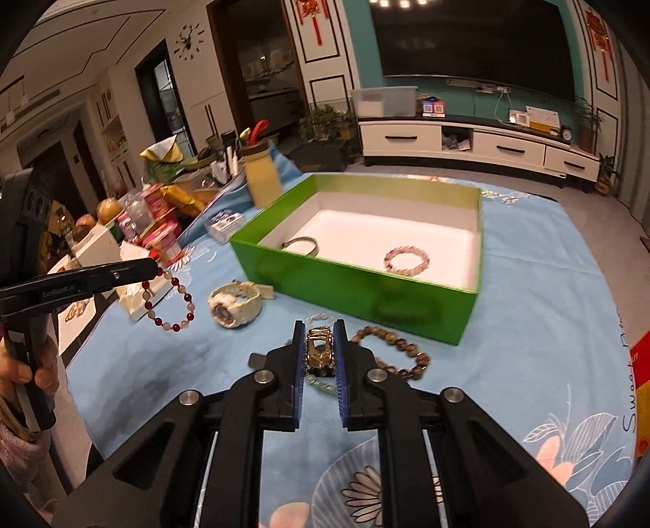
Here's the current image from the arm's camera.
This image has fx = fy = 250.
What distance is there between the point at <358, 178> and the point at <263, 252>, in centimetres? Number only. 20
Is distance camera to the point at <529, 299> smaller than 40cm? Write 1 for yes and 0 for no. 1
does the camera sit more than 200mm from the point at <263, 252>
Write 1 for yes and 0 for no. 1
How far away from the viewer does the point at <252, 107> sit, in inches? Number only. 103
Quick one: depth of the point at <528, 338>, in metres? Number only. 0.18
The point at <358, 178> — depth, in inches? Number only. 15
